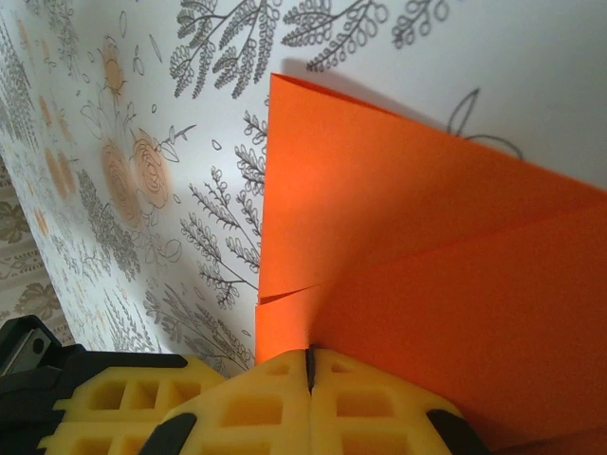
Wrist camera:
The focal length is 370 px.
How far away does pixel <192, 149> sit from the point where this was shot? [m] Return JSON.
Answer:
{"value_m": 0.108}
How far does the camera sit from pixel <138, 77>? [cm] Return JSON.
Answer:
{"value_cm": 11.9}
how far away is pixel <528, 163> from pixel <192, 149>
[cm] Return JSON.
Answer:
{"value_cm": 8.9}
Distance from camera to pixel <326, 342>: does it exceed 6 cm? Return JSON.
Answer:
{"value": true}
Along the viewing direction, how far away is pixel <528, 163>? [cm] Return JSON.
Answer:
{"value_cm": 4.6}
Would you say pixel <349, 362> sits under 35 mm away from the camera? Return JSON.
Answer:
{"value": false}
